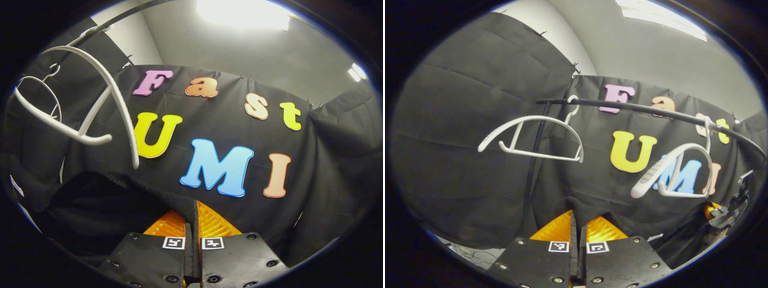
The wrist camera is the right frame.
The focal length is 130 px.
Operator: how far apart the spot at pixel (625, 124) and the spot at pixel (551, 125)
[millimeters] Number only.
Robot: 637
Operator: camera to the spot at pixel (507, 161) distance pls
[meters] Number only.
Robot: 0.778
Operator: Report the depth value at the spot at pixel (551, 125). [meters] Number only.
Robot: 1.126
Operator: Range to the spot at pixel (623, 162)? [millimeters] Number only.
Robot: 878
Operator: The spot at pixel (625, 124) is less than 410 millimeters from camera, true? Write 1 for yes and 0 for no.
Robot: 0
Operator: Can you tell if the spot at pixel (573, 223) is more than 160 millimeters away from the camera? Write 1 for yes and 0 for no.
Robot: 0
